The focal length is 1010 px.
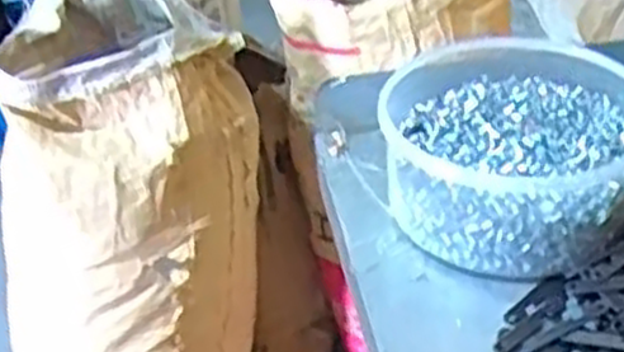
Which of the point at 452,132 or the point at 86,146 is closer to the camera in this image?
the point at 452,132

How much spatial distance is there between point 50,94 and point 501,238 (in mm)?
812

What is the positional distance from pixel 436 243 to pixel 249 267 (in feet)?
2.718

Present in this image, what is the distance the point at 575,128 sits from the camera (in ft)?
1.831

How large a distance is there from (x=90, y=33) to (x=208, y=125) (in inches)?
13.84

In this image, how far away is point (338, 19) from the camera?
4.376 feet

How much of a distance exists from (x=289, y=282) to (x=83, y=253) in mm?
473

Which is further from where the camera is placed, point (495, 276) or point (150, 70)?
point (150, 70)

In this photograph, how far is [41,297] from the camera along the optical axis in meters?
1.328

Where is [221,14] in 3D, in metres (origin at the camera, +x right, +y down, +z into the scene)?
(-0.150, -0.269, 1.693)

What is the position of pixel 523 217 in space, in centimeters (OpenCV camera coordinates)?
(10.8, 2.1, 51.3)

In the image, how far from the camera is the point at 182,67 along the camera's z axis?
1238mm

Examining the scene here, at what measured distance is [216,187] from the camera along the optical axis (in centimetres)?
128.6

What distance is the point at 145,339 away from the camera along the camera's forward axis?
1314mm

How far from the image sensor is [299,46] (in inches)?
56.82

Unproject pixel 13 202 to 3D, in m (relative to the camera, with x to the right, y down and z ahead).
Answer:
(-0.375, 0.033, 1.309)

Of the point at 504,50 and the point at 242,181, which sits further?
the point at 242,181

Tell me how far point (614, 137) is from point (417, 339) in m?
0.162

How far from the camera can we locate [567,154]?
0.541 meters

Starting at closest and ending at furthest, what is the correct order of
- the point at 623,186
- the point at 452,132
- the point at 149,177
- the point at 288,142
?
the point at 623,186 < the point at 452,132 < the point at 149,177 < the point at 288,142

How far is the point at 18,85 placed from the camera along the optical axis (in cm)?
120.8

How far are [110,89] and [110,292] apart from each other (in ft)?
0.819

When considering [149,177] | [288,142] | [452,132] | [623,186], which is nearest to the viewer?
[623,186]
